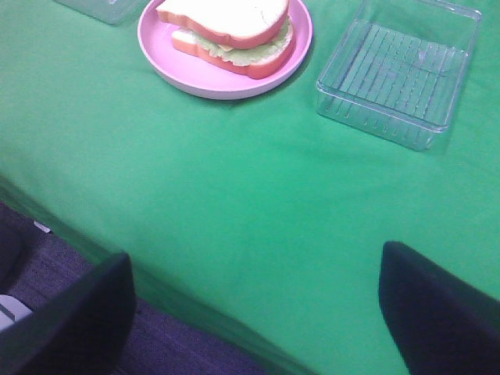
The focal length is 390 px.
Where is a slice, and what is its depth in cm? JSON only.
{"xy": [237, 23], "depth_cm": 44.9}
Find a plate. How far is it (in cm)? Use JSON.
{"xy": [186, 72], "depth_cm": 46.3}
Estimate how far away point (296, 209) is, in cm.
37.3
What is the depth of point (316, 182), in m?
0.388
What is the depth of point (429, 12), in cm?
48.0
